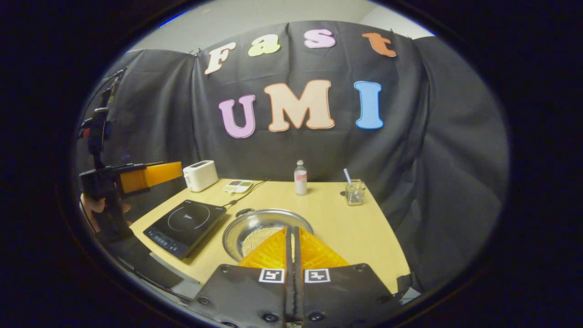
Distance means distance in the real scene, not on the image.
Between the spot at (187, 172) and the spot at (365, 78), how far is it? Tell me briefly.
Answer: Best guess: 1164 millimetres.
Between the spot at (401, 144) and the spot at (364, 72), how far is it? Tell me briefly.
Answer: Best guess: 542 millimetres.
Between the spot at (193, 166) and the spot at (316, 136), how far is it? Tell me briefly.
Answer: Best guess: 756 millimetres.
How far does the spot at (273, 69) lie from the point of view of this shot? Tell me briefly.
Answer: Maybe 667 millimetres.
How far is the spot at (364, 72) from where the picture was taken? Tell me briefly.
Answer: The camera is 594 millimetres from the spot at (364, 72).
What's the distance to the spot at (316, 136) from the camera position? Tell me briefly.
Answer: 782 millimetres.
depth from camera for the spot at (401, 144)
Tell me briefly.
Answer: 695 millimetres or so.
